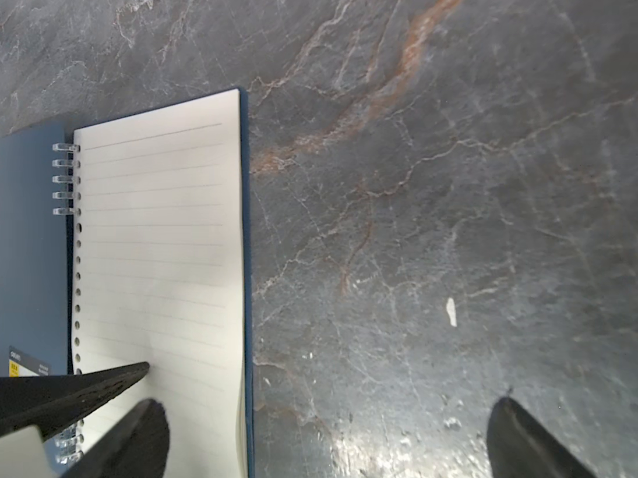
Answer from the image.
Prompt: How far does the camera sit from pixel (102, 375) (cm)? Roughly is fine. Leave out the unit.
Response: 20

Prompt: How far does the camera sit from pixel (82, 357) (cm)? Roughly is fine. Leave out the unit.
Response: 27

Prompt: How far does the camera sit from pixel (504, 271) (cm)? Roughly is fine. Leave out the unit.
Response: 13

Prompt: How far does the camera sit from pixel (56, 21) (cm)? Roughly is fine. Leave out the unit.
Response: 27

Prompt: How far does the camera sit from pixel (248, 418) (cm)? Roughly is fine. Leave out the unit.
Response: 19

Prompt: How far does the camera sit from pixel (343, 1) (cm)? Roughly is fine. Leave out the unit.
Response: 15

